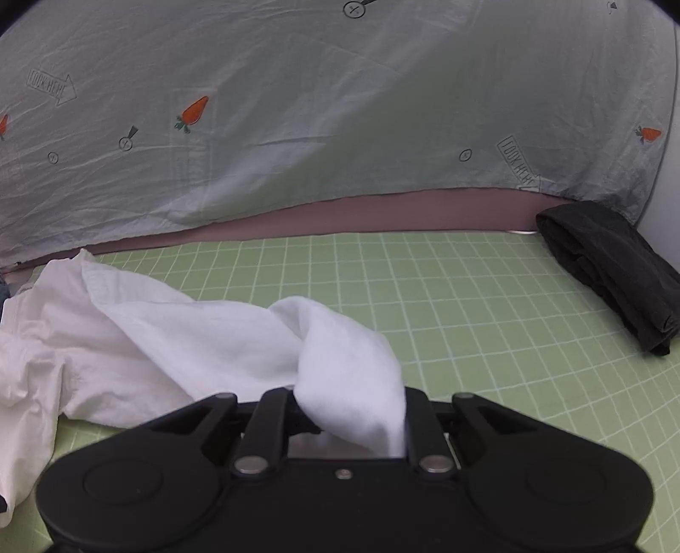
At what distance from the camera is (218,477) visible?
4.9 centimetres

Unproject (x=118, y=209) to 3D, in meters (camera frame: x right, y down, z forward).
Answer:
(-0.439, -0.166, 0.476)

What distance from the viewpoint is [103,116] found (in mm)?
341

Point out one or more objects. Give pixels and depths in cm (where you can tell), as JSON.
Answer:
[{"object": "white shirt", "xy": [170, 340]}, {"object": "folded black garment", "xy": [608, 272], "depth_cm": 35.4}]

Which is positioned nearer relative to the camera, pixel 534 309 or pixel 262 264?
pixel 534 309

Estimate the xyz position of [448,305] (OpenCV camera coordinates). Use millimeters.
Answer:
(133, 13, 400)

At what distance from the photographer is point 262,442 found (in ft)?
0.210

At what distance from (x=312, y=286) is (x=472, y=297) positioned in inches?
8.67

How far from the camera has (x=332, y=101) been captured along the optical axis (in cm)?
38.7

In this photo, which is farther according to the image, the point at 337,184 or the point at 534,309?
the point at 337,184

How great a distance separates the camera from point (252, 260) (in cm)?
47.5

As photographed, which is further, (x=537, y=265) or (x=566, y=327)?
(x=537, y=265)

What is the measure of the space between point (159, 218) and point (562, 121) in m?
0.768

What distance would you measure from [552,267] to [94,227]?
880mm

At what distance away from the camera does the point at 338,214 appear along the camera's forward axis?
52.0 centimetres

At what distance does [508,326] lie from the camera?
1.208 ft

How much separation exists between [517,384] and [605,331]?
20.7 centimetres

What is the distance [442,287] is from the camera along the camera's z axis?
0.428 meters
